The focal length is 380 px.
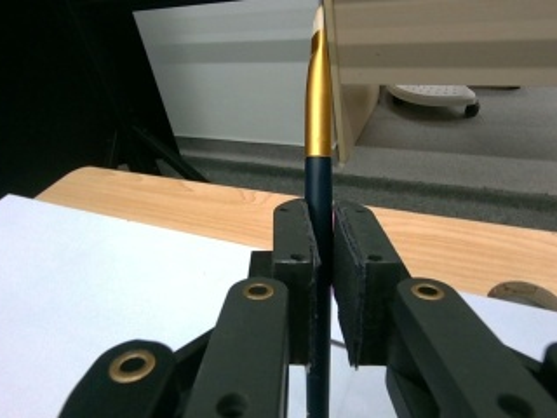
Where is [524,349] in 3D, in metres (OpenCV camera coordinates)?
(0.140, 0.080, 0.210)

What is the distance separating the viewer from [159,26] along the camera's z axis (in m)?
1.439

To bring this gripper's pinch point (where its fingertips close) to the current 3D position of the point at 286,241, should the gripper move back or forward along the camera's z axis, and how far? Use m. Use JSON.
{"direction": "back", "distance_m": 0.031}

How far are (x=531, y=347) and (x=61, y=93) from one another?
137.9cm

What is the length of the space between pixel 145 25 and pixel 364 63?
33.74 inches

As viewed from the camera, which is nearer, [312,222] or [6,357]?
[312,222]

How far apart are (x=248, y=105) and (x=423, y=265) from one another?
4.304ft

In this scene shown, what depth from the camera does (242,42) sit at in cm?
133.7

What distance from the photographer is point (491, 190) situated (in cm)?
123.9

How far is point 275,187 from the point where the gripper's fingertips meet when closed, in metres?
1.364

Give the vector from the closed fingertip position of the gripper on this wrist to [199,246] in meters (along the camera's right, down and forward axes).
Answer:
(-0.080, 0.026, 0.219)

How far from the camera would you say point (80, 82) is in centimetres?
126.1

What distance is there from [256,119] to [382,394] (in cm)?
140.8

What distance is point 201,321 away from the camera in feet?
0.879

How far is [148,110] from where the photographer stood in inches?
54.27

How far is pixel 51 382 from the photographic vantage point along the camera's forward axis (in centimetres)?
25.1

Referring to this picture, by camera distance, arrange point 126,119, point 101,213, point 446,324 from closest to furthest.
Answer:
1. point 446,324
2. point 101,213
3. point 126,119

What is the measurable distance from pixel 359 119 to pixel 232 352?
1658 mm

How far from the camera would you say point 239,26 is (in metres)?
1.304

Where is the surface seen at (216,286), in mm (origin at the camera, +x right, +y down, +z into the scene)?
(-47, 59, 291)

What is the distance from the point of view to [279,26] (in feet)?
4.085

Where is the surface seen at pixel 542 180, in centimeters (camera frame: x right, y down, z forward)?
(87.8, -9.5, 123.2)

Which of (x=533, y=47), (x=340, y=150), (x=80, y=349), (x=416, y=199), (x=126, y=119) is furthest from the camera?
(x=340, y=150)

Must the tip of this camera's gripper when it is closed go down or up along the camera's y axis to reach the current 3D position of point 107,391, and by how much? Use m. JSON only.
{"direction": "down", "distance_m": 0.018}

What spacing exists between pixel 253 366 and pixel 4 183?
132.5 centimetres

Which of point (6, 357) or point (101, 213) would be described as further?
point (101, 213)

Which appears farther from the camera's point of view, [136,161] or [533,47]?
[136,161]
